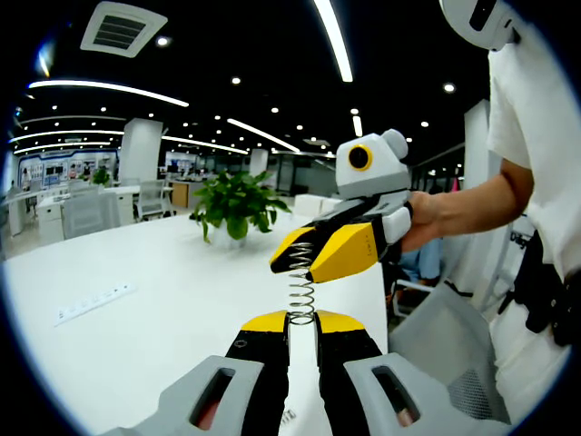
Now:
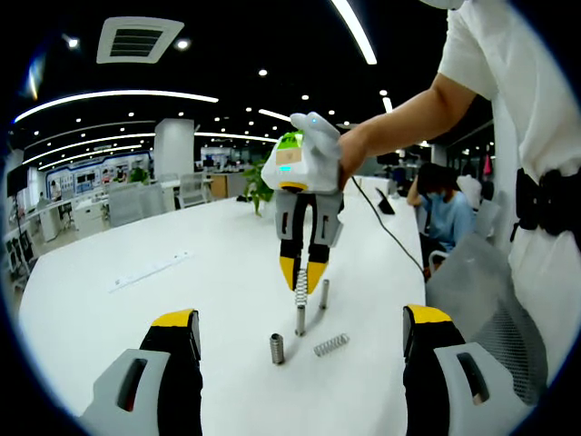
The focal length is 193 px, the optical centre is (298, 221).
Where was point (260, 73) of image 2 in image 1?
[233, 80]
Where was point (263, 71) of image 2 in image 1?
[237, 79]
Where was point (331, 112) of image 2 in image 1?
[299, 127]
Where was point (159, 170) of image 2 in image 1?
[123, 172]
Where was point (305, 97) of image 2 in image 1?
[275, 110]
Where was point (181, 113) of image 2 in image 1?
[151, 115]
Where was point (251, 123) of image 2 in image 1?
[218, 131]
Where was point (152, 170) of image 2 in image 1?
[117, 171]
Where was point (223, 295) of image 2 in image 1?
[159, 349]
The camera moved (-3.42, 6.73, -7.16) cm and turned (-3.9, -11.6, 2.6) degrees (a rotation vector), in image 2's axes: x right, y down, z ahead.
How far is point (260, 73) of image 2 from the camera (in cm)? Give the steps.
Same point in image 1: (233, 80)
Lens distortion: too large to triangulate
Estimated depth ~ 254.3 cm
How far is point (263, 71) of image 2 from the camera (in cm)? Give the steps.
Same point in image 1: (237, 79)
Lens distortion: too large to triangulate
Estimated depth ~ 251.3 cm
